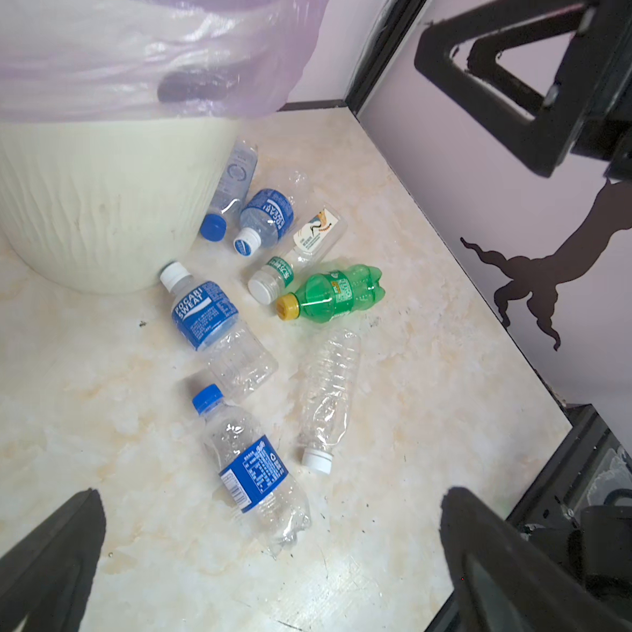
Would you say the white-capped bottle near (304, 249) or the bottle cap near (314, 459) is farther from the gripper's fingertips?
white-capped bottle
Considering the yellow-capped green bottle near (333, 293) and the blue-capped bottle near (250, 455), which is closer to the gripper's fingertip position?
blue-capped bottle
